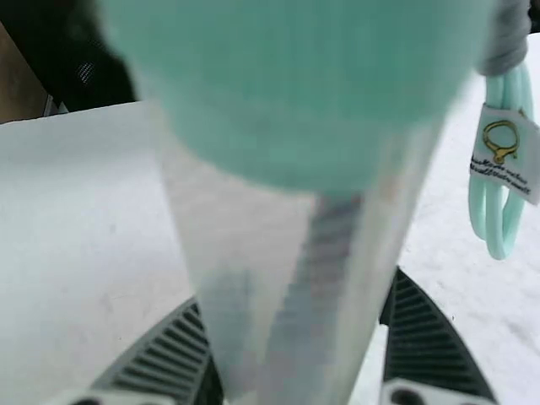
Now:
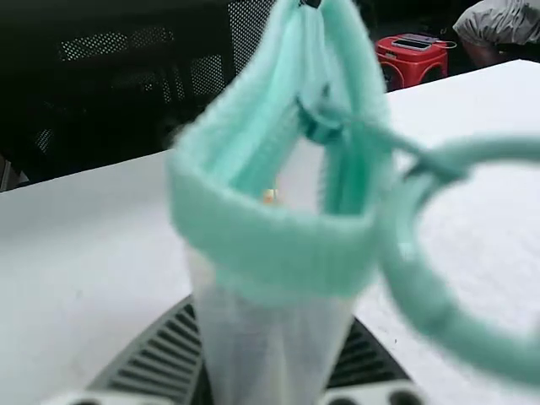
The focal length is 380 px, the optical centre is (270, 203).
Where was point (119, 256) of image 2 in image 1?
[150, 198]
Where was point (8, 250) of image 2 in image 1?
[37, 180]
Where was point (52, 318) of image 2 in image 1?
[78, 254]
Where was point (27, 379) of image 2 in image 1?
[48, 314]
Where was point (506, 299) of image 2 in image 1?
out of view
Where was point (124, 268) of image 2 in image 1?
[155, 210]
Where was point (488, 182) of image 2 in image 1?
out of view
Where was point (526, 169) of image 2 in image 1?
out of view
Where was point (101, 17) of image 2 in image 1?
out of view
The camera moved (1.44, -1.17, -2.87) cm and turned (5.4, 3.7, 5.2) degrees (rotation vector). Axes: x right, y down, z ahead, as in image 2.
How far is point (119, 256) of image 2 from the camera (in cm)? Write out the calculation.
Match in image 1: (150, 198)
Lens distortion: small
With the camera's turn undone = (150, 198) rotated by (-5.4, -3.7, -5.2) degrees = (123, 247)
Parallax in y = 247 - 256 = -9 px, too small to triangulate
Depth by eye ~ 33.2 cm
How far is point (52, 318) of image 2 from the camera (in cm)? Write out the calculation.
Match in image 1: (78, 254)
Lens distortion: small
With the camera's turn undone = (78, 254) rotated by (-5.4, -3.7, -5.2) degrees = (49, 313)
Parallax in y = 313 - 318 = -5 px, too small to triangulate
Depth by eye ~ 28.8 cm
